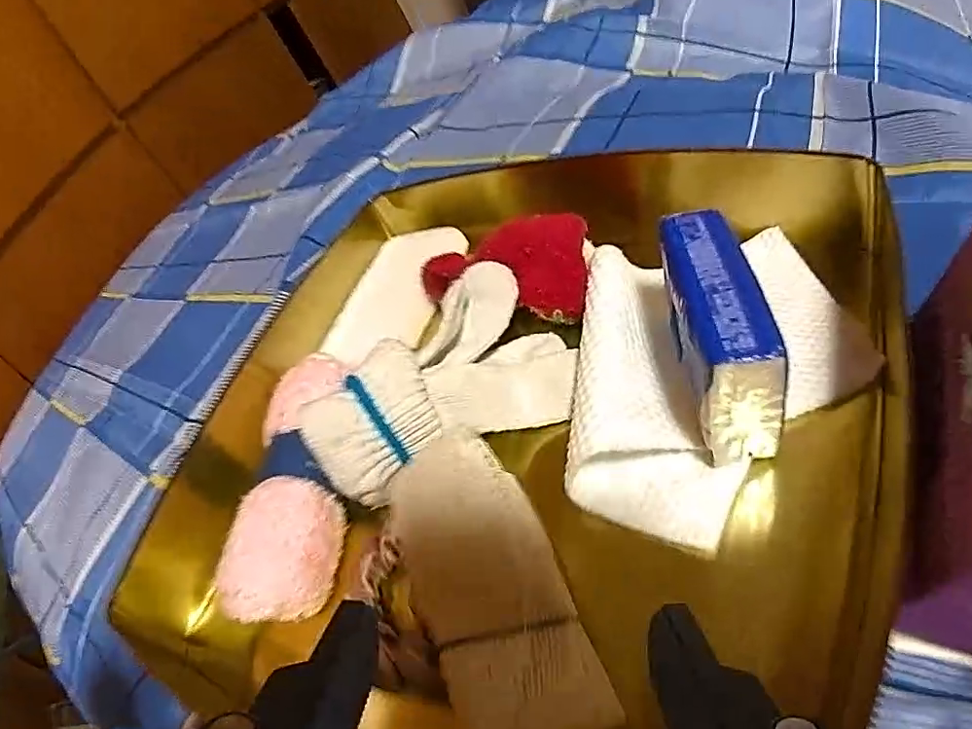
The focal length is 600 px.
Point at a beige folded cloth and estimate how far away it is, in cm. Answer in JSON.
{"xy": [507, 592], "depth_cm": 18.4}
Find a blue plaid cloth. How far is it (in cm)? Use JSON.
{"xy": [711, 27], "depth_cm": 40.6}
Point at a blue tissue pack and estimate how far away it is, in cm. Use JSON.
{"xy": [721, 329], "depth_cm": 16.0}
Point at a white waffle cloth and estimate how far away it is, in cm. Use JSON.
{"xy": [633, 397], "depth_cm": 20.5}
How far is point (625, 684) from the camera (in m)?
0.173
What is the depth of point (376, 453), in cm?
22.1
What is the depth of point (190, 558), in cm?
25.5
